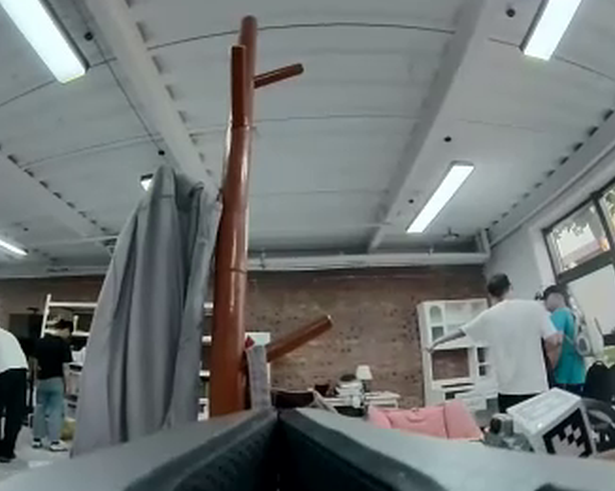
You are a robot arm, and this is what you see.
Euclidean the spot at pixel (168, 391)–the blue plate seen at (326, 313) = Blue plate not found.
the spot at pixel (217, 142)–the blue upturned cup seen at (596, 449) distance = No blue upturned cup visible.
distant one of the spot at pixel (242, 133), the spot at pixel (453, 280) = The spot at pixel (453, 280).
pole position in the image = (229, 231)
